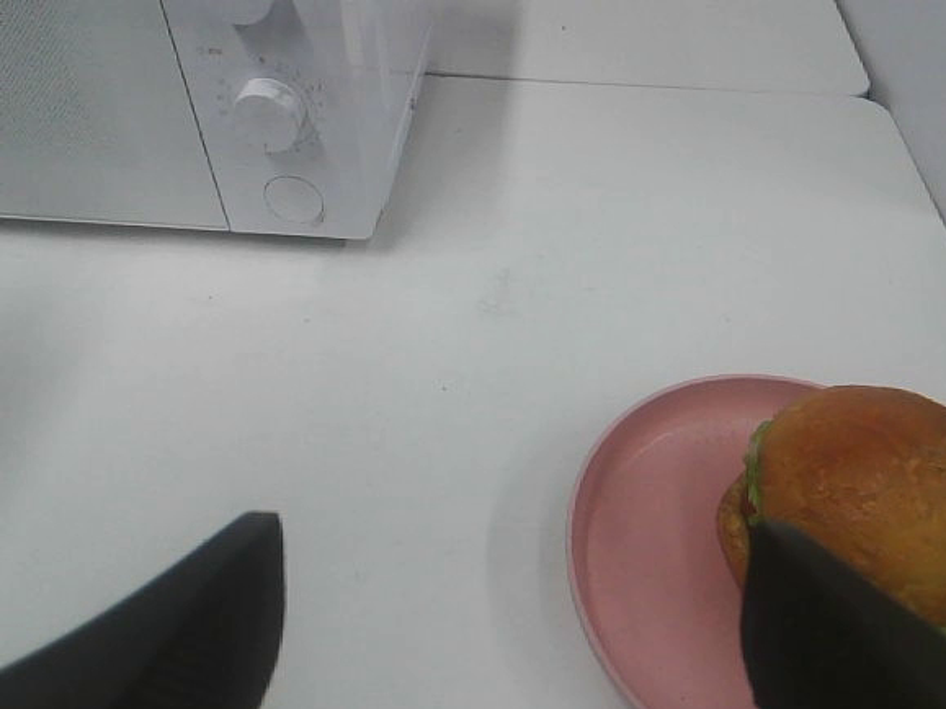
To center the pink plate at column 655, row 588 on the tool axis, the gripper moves 63 mm to the right and 150 mm down.
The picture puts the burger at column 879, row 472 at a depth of 293 mm.
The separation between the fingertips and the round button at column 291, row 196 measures 429 mm.
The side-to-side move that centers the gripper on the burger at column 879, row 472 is 131 mm to the right.
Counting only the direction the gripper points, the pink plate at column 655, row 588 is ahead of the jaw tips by 199 mm.
